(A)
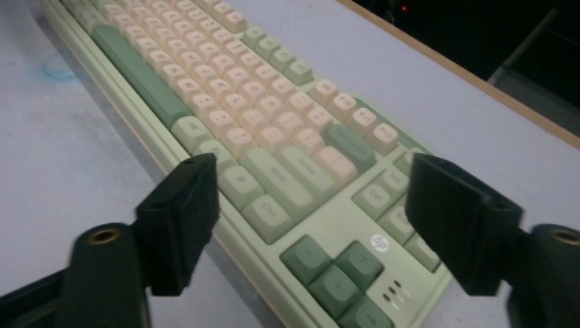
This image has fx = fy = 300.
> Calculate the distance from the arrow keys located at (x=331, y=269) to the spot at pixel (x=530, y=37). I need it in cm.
Approximately 161.5 cm
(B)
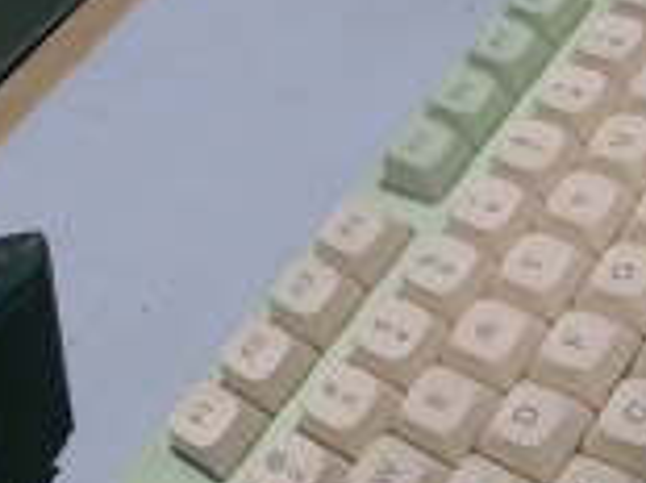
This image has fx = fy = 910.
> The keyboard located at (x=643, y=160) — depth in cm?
Approximately 20.1 cm
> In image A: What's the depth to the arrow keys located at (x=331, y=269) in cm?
Approximately 13.8 cm
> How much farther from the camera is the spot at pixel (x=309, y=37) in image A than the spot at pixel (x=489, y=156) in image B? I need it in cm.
13.6 cm
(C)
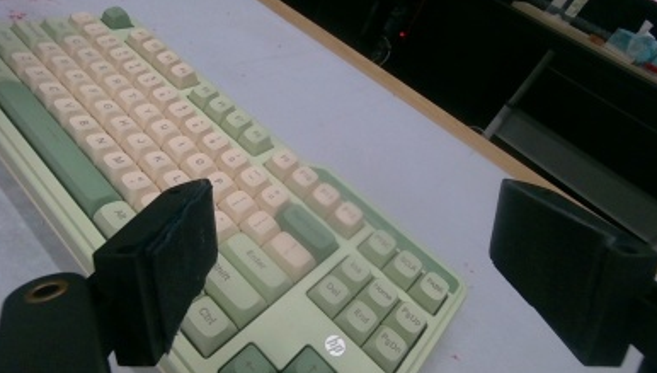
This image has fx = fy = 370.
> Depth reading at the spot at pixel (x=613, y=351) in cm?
Approximately 7.0 cm
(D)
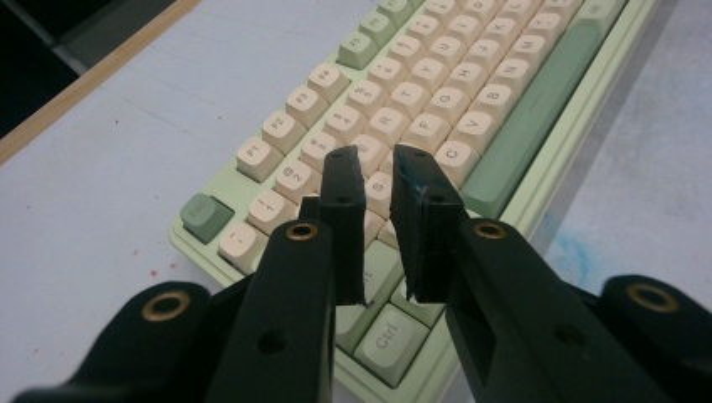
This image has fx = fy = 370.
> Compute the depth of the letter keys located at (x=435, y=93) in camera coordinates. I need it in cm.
Approximately 17.6 cm
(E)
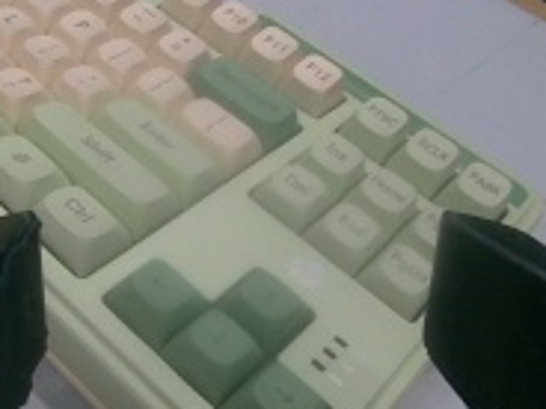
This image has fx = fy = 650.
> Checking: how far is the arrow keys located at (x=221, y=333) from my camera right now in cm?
Approximately 14.7 cm
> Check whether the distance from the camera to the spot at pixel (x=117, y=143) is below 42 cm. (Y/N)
Y
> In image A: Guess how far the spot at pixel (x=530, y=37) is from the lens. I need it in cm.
Approximately 125.7 cm
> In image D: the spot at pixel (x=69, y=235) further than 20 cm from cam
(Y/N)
Y
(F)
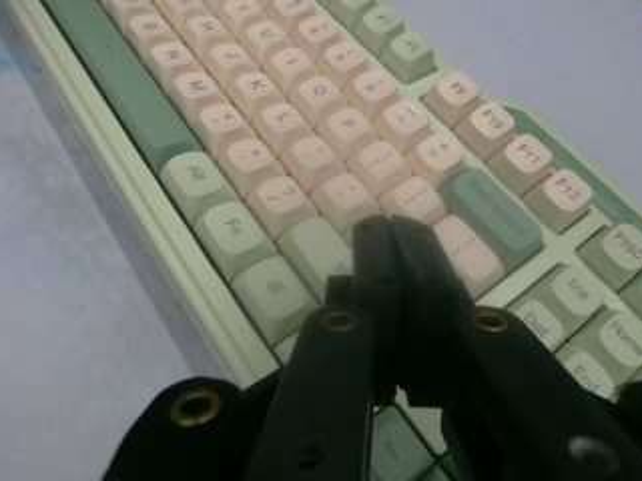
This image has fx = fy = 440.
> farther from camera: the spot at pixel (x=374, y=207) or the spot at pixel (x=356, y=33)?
The spot at pixel (x=356, y=33)
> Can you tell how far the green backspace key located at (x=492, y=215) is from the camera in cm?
Approximately 14.1 cm
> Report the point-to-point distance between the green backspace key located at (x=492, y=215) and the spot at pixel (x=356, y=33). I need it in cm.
Approximately 10.2 cm
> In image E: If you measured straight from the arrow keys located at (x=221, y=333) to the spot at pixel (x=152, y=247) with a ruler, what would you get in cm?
Approximately 3.3 cm
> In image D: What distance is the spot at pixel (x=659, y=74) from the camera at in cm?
Approximately 18.4 cm
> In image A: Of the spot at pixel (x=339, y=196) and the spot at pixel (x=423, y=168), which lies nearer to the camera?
The spot at pixel (x=423, y=168)
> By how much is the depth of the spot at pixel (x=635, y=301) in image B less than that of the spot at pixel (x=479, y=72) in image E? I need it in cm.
17.8 cm
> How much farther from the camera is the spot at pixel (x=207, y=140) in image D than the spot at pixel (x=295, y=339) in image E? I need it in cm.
9.5 cm
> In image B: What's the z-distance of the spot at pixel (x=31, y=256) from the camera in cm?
Approximately 10.0 cm
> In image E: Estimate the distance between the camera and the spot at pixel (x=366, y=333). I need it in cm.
Approximately 16.8 cm
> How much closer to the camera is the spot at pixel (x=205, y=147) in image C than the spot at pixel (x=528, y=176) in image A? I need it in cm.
4.5 cm
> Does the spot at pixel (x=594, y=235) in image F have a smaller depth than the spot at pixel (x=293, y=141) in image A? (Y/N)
Y
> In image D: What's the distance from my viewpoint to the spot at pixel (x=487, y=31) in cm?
Approximately 19.1 cm
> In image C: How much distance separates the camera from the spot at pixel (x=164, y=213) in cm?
Approximately 7.8 cm
